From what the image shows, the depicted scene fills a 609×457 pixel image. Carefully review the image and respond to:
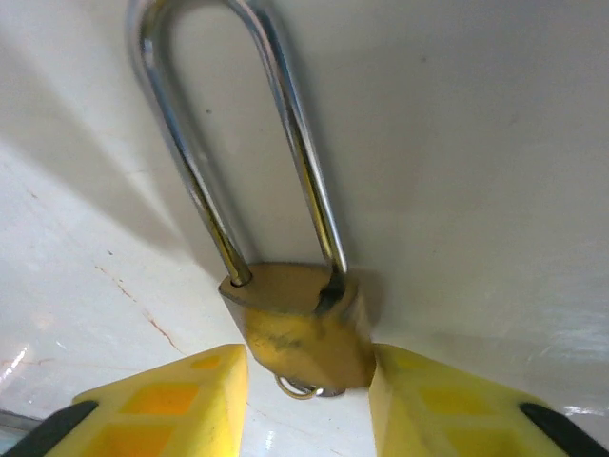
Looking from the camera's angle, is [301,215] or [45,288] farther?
[45,288]

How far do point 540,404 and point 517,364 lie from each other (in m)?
0.021

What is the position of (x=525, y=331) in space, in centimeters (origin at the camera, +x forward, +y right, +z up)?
(7.6, 4.6, -2.1)

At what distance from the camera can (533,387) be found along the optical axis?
0.288 feet

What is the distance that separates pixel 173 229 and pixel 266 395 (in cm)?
7.5

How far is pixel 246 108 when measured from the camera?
59mm

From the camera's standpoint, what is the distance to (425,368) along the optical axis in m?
0.077

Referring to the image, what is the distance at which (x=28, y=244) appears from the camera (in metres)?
0.102

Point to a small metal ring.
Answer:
(303,388)

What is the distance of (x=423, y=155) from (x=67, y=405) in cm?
23.3

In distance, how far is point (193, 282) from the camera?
3.70 inches

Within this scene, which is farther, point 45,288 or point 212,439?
point 45,288

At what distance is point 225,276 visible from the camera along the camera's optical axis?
89mm

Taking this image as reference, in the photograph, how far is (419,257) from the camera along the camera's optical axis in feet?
0.230

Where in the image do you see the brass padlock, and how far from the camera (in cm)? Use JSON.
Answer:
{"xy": [300, 325], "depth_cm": 7.0}

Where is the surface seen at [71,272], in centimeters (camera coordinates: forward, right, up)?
(10.6, -6.6, -1.3)

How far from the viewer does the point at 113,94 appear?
63 mm

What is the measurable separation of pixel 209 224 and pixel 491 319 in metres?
0.060

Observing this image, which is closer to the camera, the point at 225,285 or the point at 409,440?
the point at 409,440
